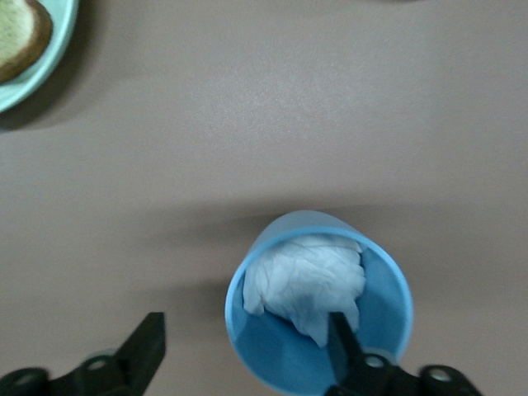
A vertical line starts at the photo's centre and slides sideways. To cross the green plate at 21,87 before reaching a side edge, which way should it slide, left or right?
Left.
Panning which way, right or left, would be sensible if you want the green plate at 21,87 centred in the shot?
Left.
